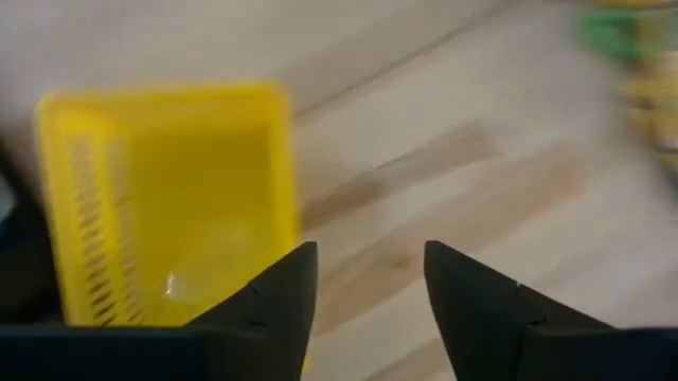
How long would a straight line from the surface at (344, 249) to the surface at (461, 42) be? (Unit: inches)
6.2 inches
I'm trying to figure out how much farther back the surface at (344, 249) is than the surface at (445, 320). Any idea? (Unit: inches)
5.6 inches
is the surface at (136, 120) further away than 14 inches from cam
Return a boolean.
false
Order the surface at (548, 311) and the surface at (572, 178) by distance to the camera: which is closest?
the surface at (548, 311)
Find the depth of the surface at (601, 242). (Unit: inches)
9.8 inches
Looking at this photo, what's the depth of the surface at (461, 42)? (Unit: inches)
8.8 inches
how far between the surface at (136, 120) and the surface at (445, 320)
(Unit: inches)
8.1 inches
